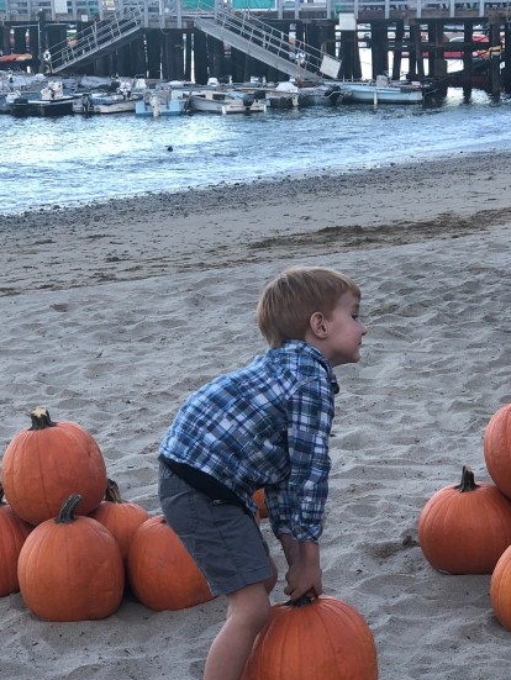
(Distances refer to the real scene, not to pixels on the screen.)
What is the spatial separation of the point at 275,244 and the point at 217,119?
3452 centimetres

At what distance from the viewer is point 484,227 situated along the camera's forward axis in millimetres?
13702

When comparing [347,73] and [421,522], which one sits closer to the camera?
[421,522]

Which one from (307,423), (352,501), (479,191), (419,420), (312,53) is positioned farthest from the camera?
(312,53)

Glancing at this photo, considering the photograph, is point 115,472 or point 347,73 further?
point 347,73

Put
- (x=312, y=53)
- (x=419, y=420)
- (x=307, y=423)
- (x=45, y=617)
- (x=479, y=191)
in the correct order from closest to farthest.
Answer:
1. (x=307, y=423)
2. (x=45, y=617)
3. (x=419, y=420)
4. (x=479, y=191)
5. (x=312, y=53)

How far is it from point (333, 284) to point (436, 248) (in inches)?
290

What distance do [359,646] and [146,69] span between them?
63037 millimetres

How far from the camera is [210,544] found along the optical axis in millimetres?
3503

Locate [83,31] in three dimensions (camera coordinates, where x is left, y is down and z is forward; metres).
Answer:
(9.40, -16.85, 67.21)

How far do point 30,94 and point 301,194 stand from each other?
102 feet

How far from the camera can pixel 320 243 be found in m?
13.2

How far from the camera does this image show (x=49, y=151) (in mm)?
36706

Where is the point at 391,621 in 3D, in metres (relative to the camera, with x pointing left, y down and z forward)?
(-0.48, 0.99, 4.28)

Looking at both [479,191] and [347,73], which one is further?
[347,73]

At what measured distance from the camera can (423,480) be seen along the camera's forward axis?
5.55 m

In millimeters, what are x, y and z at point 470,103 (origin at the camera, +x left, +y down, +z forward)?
(-8928, -9819, 50962)

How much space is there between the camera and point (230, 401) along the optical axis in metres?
3.49

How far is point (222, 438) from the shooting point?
11.4 ft

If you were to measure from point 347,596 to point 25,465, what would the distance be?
130 cm

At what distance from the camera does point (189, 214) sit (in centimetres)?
1888

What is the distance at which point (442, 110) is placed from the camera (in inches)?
1894

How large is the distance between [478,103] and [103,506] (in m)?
48.9
